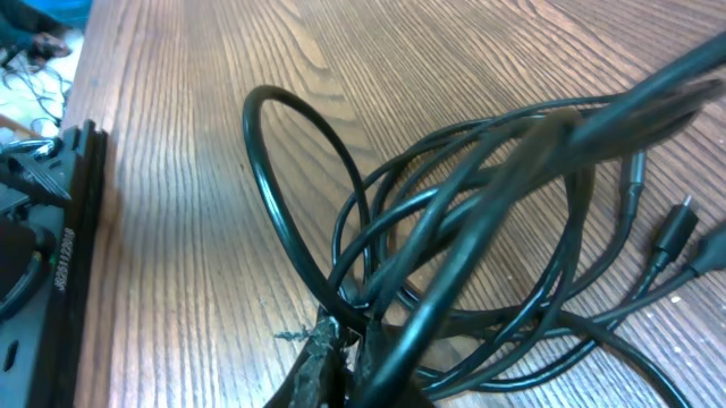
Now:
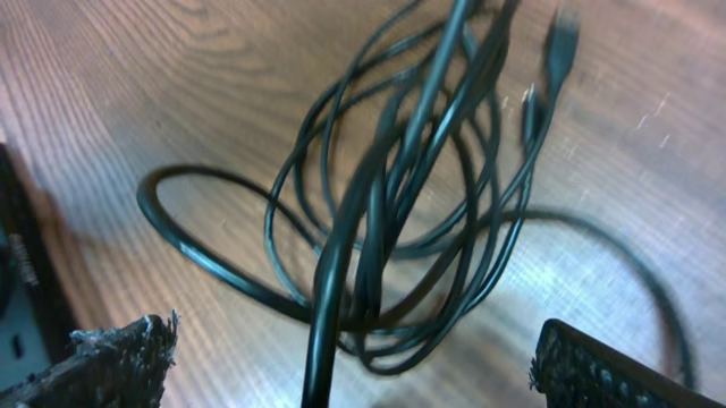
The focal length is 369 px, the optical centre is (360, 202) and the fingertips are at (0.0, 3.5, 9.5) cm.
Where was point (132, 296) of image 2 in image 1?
[141, 339]
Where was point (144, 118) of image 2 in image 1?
[232, 155]
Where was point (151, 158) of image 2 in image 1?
[221, 198]
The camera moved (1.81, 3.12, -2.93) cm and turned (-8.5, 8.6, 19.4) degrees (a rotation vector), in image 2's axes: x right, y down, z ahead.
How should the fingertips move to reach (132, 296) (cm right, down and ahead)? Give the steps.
In image 1: (141, 339)
Lens distortion: small
Without the rotation = (141, 339) rotated by (8.5, -8.6, -19.4) degrees = (129, 365)
Disparity in y = 365 - 296 = 69 px
Pixels from centre = 365 - 202 = 163 px
Depth = (focal length * move down - pixels from centre * move ahead) / disparity = (369 * 3.12 - 163 * (-2.93)) / 69 = (1151.28 - (-477.59)) / 69 = 1628.87 / 69 = 23.6 cm
Right of the camera = (x - centre x) * depth / focal length = (132 - 360) * 23.6 / 369 = -14.6 cm
Down from the camera = (y - centre y) * depth / focal length = (296 - 202) * 23.6 / 369 = 6.0 cm
Offset = (right, down, depth) - fingertips = (-14.6, 6.0, 23.6) - (0.0, 3.5, 9.5) = (-14.6, 2.5, 14.1) cm
Between the fingers? no
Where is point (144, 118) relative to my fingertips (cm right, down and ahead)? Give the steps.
In image 1: (232, 155)
Lens distortion: small
Without the rotation = (232, 155) rotated by (8.5, -8.6, -19.4) degrees = (144, 154)
Disparity in y = 154 - 118 = 36 px
Pixels from centre = 154 - 202 = -48 px
Depth = (focal length * move down - pixels from centre * move ahead) / disparity = (369 * 3.12 - (-48) * (-2.93)) / 36 = (1151.28 - 140.64) / 36 = 1010.64 / 36 = 28.1 cm
Right of the camera ≈ -16.6 cm
Down from the camera ≈ -6.4 cm
Offset = (right, down, depth) - fingertips = (-16.6, -6.4, 28.1) - (0.0, 3.5, 9.5) = (-16.6, -9.9, 18.6) cm
Between the fingers? no
